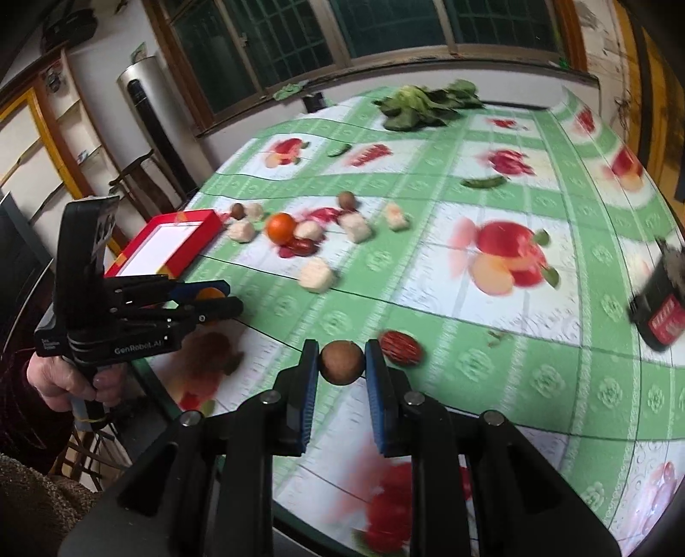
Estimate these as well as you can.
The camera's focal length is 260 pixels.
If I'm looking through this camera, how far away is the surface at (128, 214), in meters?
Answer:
approximately 1.531 meters
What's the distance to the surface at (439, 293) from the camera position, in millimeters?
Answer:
approximately 177 millimeters
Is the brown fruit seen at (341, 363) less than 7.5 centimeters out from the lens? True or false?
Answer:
false
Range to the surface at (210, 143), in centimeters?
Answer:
approximately 176.9 centimeters
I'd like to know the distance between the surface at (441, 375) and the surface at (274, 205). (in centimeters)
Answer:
approximately 31.3 centimeters
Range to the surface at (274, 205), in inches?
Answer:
approximately 14.1 inches
